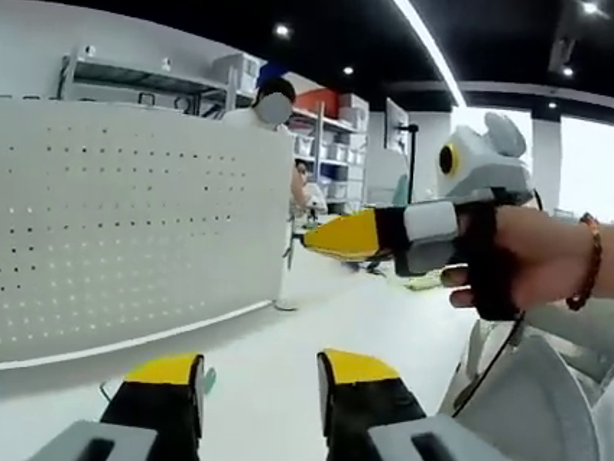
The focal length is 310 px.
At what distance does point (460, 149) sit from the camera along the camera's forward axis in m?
0.21

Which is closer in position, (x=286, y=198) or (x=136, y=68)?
(x=286, y=198)

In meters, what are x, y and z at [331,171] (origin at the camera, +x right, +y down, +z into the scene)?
(0.395, -0.915, 4.713)

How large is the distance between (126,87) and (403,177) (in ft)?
8.42

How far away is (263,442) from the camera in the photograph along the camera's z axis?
283mm

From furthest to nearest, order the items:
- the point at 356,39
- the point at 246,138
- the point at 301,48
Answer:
the point at 301,48 → the point at 356,39 → the point at 246,138

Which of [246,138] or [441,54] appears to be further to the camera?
[441,54]

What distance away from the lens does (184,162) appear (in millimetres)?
436

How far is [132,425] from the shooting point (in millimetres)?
57

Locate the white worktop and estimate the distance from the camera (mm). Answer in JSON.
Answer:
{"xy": [263, 341], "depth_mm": 509}

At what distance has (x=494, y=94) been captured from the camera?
4.27 meters

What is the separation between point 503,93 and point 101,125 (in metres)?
5.84

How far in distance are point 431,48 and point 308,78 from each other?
2.25m

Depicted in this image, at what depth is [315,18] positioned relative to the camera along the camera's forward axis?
118.48 inches

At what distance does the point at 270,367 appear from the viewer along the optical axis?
43.7cm

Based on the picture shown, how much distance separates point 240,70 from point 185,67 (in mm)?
635

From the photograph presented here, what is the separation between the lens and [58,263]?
0.30 meters

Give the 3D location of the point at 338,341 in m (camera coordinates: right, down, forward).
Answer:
(0.063, 0.204, 0.537)
